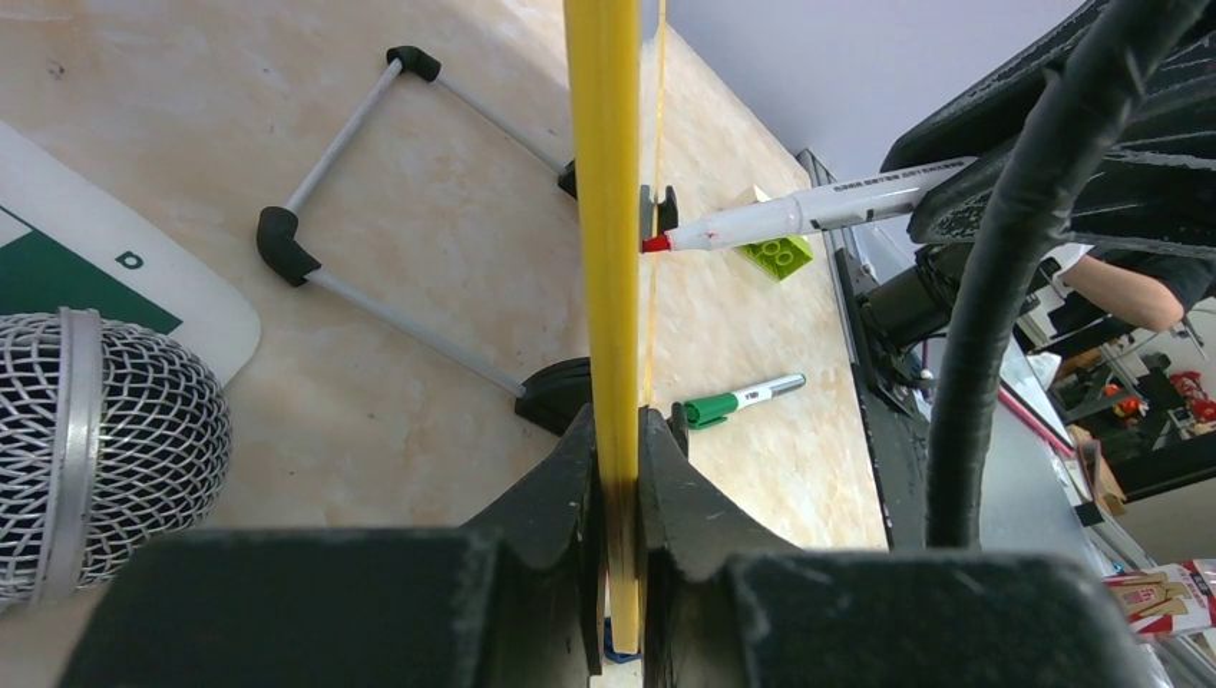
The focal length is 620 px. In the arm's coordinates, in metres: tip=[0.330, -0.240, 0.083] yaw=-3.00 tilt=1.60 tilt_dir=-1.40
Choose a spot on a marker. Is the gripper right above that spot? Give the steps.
Marker: pixel (846, 204)
Spot straight below the gripper: (472, 527)
Error right in the picture ≈ 0.015 m
Error up in the picture ≈ 0.031 m
Picture right, in the arm's axes = (cos(yaw), sin(yaw)) = (cos(-3.00), sin(-3.00)) = (-0.990, -0.141)
Picture up, in the arm's axes = (-sin(yaw), cos(yaw)) = (0.141, -0.990)
Move = error right × picture right + error up × picture up = 0.015 × (-0.990, -0.141) + 0.031 × (0.141, -0.990) = (-0.010, -0.033) m
Target = tip + move = (0.330, -0.240) + (-0.010, -0.033) = (0.320, -0.273) m
Distance to move = √((-0.010)² + (-0.033)²) = 0.034 m
Lined up (within 0.02 m)? 0.034 ≥ 0.02, so no
